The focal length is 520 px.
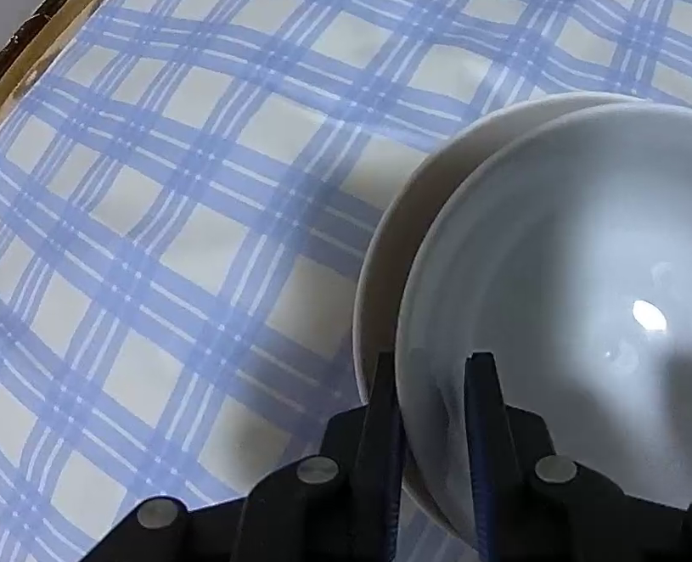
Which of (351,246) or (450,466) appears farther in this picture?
(351,246)

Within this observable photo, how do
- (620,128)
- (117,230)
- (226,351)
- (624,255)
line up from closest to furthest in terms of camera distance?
1. (620,128)
2. (624,255)
3. (226,351)
4. (117,230)

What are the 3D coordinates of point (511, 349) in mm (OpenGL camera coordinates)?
(44, -19, -135)

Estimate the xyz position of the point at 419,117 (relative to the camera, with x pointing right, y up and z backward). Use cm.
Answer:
(2.9, 6.6, -20.3)

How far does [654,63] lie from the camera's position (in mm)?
203

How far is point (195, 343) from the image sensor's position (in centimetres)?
18.9

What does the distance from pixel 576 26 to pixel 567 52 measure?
20mm

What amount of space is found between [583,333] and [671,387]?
0.107 feet

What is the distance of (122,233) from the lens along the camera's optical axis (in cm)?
20.9

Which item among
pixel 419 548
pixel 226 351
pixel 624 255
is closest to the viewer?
pixel 624 255

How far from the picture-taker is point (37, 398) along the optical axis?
193 mm

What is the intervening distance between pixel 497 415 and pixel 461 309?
3.2 centimetres

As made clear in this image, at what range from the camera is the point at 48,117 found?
25.3cm

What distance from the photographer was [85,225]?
21.6 cm

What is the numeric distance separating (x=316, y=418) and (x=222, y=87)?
14.9 cm

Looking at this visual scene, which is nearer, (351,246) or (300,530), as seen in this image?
(300,530)

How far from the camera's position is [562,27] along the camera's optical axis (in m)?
0.214

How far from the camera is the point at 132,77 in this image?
0.245 metres

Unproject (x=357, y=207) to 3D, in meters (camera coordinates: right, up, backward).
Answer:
(0.004, 0.027, -0.194)

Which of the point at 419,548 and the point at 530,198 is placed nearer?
the point at 530,198

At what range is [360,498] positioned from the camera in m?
0.078

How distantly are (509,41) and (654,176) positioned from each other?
0.427ft

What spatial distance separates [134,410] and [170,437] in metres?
0.018
